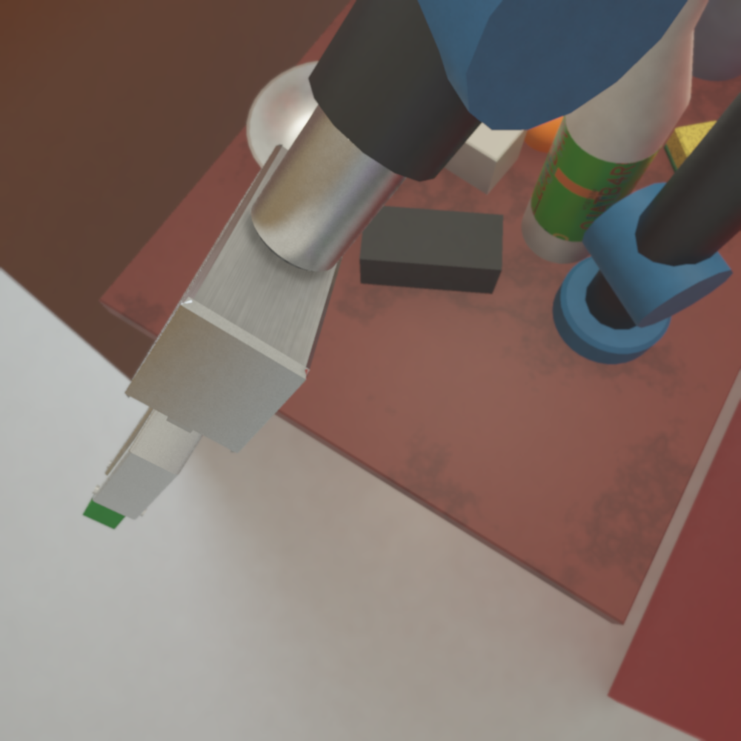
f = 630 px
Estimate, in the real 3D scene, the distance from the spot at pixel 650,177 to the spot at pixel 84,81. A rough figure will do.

I get 62 centimetres.

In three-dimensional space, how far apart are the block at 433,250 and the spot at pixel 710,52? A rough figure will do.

I get 37 centimetres.

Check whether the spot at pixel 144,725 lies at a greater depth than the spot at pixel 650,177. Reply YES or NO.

YES.

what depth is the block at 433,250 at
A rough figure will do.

It's roughly 55 centimetres from the lens.

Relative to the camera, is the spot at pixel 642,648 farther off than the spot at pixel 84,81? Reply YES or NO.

YES.

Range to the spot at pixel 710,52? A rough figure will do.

That's 64 centimetres.

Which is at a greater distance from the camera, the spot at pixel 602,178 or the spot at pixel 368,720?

My answer is the spot at pixel 368,720.

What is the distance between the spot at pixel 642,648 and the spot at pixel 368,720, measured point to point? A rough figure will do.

I'd say 52 centimetres.

